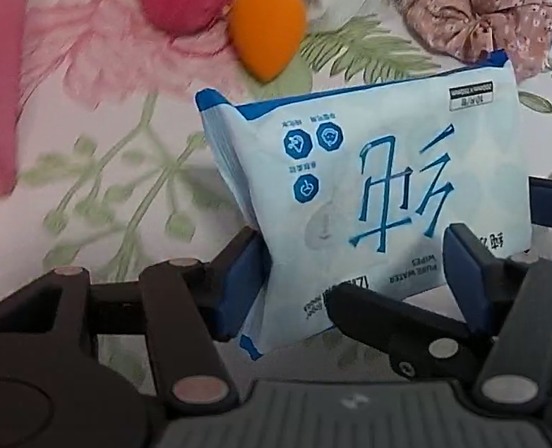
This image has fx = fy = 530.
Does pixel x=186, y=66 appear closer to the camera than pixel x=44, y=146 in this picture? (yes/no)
No.
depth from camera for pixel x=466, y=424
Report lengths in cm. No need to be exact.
Roughly 6 cm.
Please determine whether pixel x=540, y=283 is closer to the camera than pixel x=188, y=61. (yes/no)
Yes.
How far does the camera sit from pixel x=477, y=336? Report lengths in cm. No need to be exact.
The depth is 12 cm.
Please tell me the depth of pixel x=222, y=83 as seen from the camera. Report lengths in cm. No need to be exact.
25 cm or so.
